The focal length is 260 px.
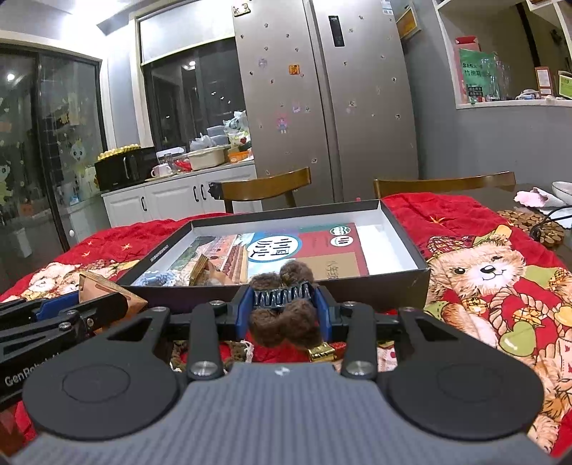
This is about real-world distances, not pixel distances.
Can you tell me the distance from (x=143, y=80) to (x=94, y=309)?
2627 mm

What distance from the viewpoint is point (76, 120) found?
1653 millimetres

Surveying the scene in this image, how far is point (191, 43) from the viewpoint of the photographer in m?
1.827

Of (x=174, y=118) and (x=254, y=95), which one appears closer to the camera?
(x=254, y=95)

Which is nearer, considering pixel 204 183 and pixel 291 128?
pixel 291 128

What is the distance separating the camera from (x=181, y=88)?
6.679 feet

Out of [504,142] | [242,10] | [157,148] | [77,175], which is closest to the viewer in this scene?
[504,142]

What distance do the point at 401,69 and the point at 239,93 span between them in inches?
52.33

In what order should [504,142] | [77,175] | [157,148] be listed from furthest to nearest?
[157,148] → [77,175] → [504,142]

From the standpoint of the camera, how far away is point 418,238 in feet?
1.072

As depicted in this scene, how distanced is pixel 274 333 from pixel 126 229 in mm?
605

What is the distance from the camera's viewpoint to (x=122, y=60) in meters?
1.823

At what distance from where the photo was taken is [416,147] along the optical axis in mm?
1329

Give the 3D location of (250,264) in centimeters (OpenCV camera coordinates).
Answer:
(-4.1, 4.7, 33.8)

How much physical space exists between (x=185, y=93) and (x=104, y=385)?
98.19 inches

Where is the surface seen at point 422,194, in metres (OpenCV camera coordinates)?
(0.264, -0.062, 0.455)

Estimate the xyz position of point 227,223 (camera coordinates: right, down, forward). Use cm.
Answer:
(-9.3, -0.7, 44.3)

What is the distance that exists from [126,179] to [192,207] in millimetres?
616

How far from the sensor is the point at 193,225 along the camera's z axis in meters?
0.452

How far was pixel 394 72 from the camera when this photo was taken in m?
1.200

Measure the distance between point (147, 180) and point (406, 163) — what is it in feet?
5.868

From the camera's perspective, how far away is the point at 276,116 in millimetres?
1309

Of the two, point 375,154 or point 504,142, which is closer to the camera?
point 504,142
